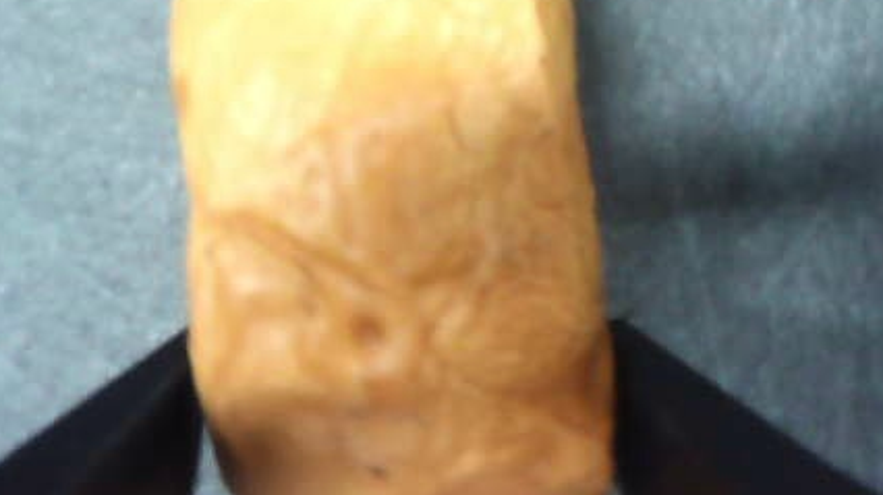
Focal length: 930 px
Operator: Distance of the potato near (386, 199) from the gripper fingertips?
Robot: About 3.8 centimeters.
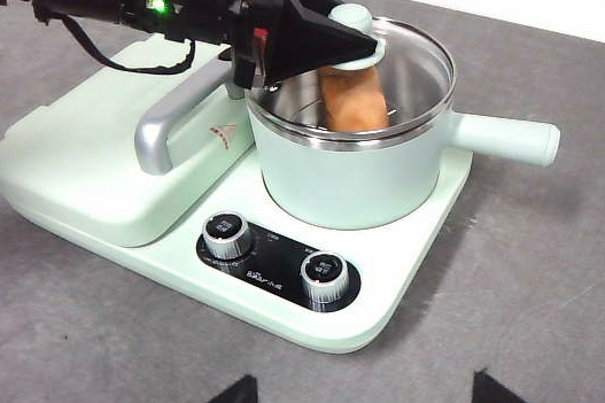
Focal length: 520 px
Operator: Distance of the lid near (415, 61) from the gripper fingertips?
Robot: About 35.2 centimeters.
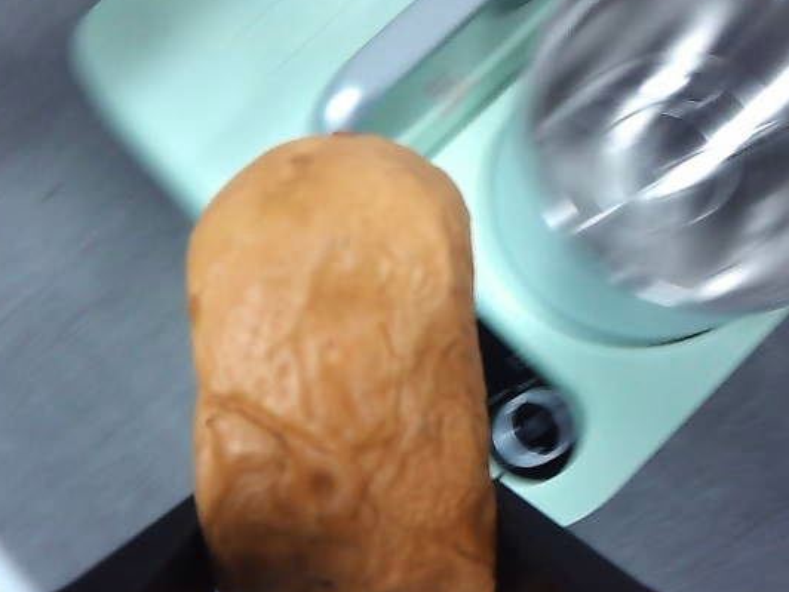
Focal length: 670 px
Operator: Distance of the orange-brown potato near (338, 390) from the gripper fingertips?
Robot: About 3.6 centimeters.
